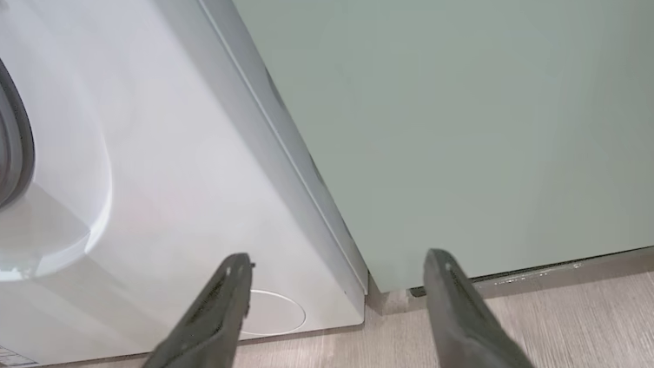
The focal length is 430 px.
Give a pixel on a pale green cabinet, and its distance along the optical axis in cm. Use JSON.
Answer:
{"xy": [517, 57], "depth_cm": 26.0}

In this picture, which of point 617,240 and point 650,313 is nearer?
point 617,240

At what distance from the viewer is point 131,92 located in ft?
0.920

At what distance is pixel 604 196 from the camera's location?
1.130 ft

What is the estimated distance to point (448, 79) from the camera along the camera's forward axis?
10.70 inches

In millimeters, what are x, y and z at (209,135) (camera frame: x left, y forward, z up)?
(83, 304, 34)

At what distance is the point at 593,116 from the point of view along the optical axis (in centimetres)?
29.0

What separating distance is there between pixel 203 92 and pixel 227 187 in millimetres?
90

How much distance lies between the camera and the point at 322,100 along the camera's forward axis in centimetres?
28.6

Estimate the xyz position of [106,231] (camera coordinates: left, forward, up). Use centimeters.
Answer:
(20.3, 39.3, -4.4)

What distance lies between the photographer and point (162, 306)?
49.8 centimetres

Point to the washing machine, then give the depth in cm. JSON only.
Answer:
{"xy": [126, 144], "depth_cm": 31.3}

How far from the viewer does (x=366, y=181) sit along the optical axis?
0.338m

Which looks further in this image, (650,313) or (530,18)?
(650,313)

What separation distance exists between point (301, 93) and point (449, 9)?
0.338ft

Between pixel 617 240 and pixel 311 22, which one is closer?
pixel 311 22

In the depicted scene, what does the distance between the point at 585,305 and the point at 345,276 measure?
270mm

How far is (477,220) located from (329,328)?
24.6cm

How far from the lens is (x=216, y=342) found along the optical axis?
0.077 metres
